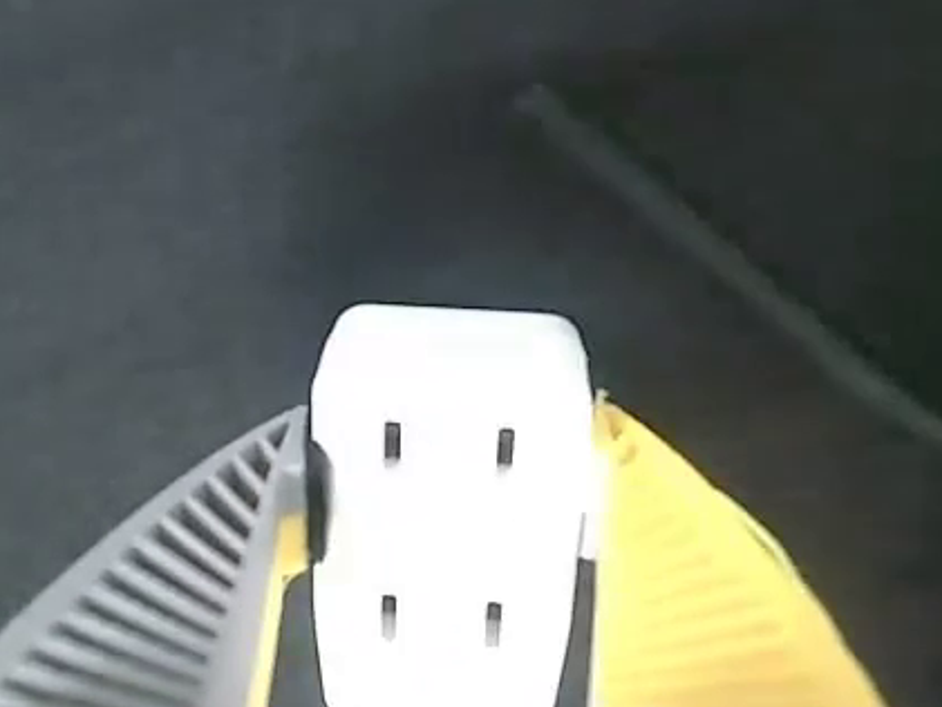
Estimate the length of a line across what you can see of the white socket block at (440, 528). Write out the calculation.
Physical span: about 2.8 cm
Endpoints: (330, 528), (582, 528)
Apparent span = 582 - 330 = 252 px
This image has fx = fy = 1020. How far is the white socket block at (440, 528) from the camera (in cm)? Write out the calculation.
Distance from the camera = focal length * physical span / apparent span = 1020 * 2.8 / 252 = 11.3 cm
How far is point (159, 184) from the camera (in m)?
0.122
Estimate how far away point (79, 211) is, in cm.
12.4
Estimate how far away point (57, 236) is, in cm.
12.5
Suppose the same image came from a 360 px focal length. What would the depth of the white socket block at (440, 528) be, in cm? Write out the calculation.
Distance from the camera = focal length * physical span / apparent span = 360 * 2.8 / 252 = 4.0 cm
